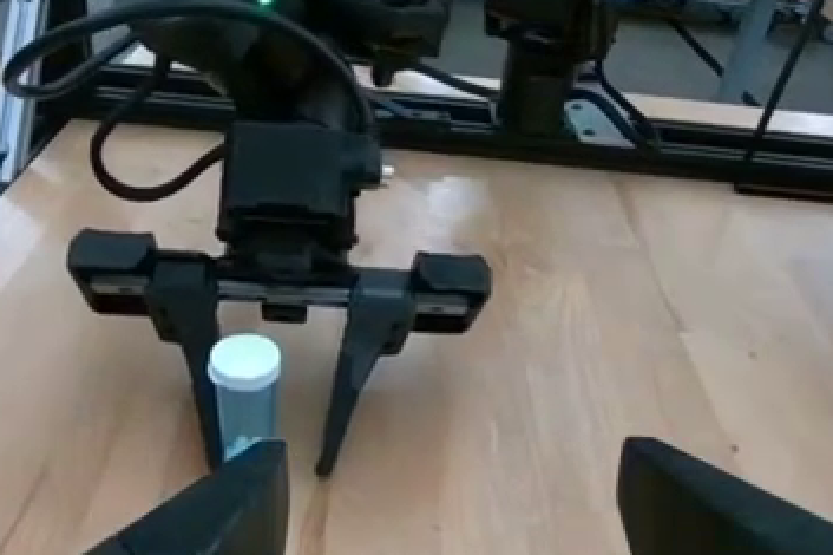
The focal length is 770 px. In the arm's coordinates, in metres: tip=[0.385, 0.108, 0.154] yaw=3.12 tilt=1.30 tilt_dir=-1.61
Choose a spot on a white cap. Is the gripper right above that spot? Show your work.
White cap: at (246, 355)
Going straight down, the gripper lands: below the image
Gap right in the image ≈ -0.055 m
Gap up in the image ≈ 0.153 m
Image right, in the arm's axes = (cos(yaw), sin(yaw)) = (cos(3.12), sin(3.12)) = (-1.000, 0.022)
Image up, in the arm's axes = (-sin(yaw), cos(yaw)) = (-0.022, -1.000)
Move = gap right × image right + gap up × image up = -0.055 × (-1.000, 0.022) + 0.153 × (-0.022, -1.000) = (0.052, -0.154) m
Goal = tip + move = (0.385, 0.108) + (0.052, -0.154) = (0.437, -0.046) m
Distance to move = √(0.052² + (-0.154)²) = 0.163 m
Lined up (within 0.02 m)? 0.163 ≥ 0.02, so no
